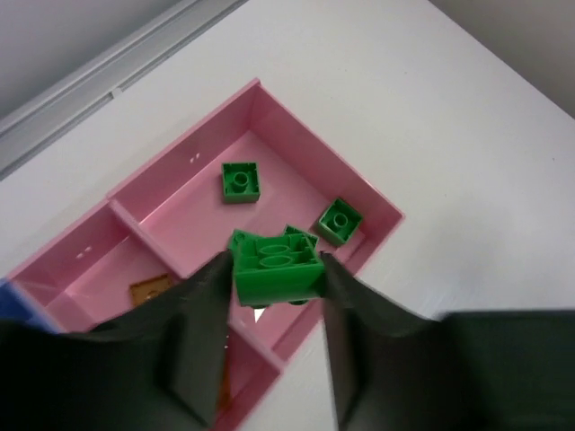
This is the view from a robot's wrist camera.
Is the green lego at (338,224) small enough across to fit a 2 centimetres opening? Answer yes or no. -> No.
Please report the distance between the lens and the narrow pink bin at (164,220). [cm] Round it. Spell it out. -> Thirty-one centimetres.
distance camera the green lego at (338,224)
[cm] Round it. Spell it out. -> Thirty-three centimetres.
